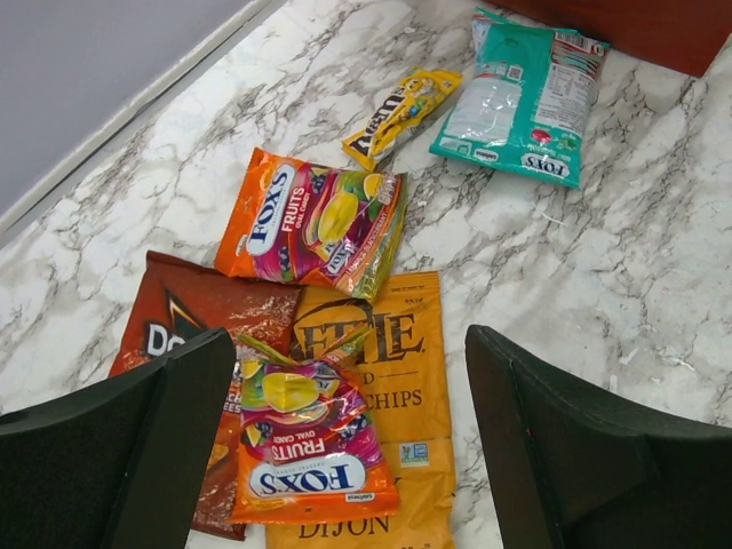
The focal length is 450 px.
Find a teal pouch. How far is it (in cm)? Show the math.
Location: (517, 120)
Opposite edges: (504, 169), (538, 28)
Apparent span = √((538 - 504)² + (169 - 28)²) = 145 px
Physical span ≈ 13.5 cm
Depth = focal length · physical span / apparent span = 450 · 13.5 / 145 = 41.9 cm
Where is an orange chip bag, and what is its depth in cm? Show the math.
Location: (309, 223)
Opposite edges: (233, 210), (399, 240)
Apparent span = √((399 - 233)² + (240 - 210)²) = 169 px
Physical span ≈ 16.5 cm
Depth = focal length · physical span / apparent span = 450 · 16.5 / 169 = 43.9 cm
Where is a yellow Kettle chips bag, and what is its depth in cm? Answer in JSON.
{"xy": [403, 368], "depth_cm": 39.0}
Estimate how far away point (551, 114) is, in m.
0.40
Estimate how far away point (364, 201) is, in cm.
40.5
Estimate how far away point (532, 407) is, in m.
0.09
